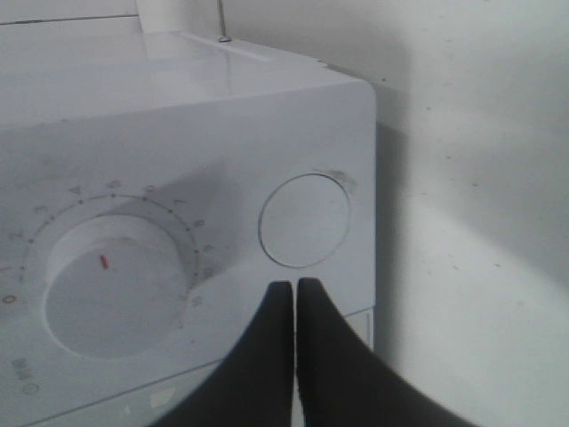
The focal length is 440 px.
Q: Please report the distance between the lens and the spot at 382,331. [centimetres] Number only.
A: 21.3
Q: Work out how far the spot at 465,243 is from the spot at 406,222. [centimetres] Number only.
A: 3.2
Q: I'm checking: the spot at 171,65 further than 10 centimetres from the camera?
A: Yep
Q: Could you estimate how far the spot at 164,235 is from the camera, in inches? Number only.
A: 5.1
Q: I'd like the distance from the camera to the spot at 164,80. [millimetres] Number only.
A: 160
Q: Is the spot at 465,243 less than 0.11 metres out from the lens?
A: Nope
